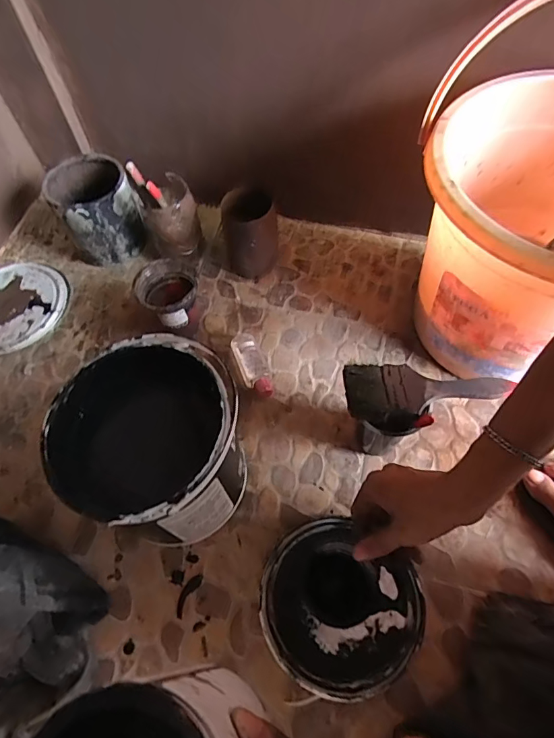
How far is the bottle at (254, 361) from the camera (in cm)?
64.3
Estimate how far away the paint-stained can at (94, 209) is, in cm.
75.3
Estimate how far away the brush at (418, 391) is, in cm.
48.4
